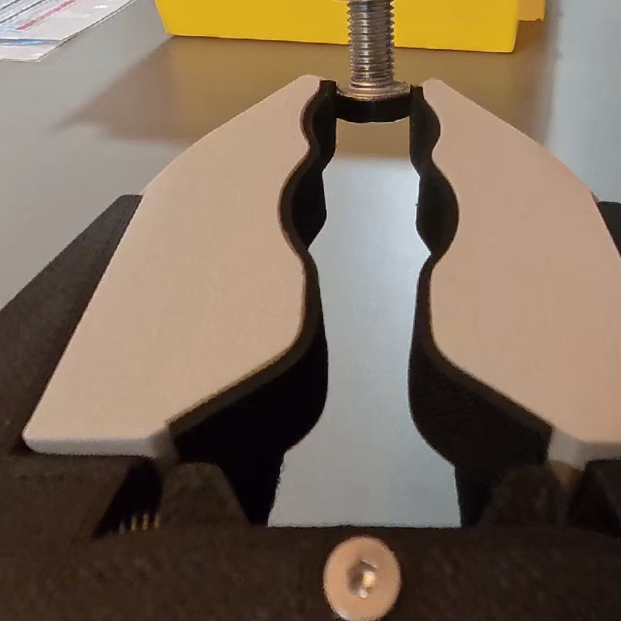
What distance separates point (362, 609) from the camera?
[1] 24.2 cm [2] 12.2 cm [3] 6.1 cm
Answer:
3
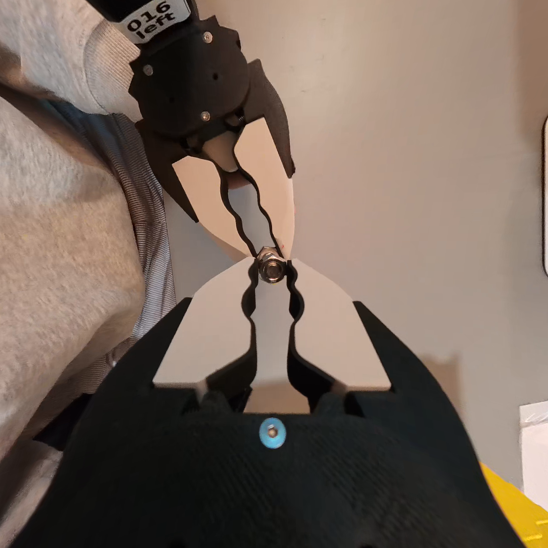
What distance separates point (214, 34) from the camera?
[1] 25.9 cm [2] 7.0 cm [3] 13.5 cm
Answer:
3
